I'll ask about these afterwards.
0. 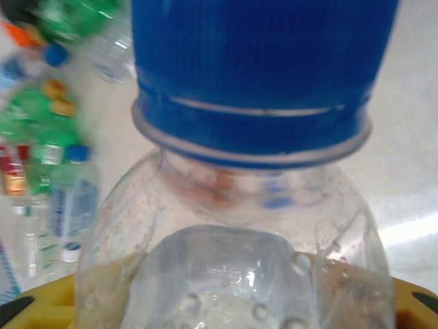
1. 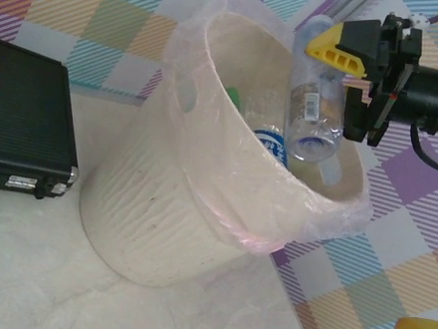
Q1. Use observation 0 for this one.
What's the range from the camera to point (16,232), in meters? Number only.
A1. 0.569

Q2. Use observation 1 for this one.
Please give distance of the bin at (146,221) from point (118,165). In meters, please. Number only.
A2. 0.079

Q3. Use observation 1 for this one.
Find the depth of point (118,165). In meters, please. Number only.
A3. 0.465

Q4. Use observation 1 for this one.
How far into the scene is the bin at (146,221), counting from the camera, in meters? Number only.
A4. 0.438

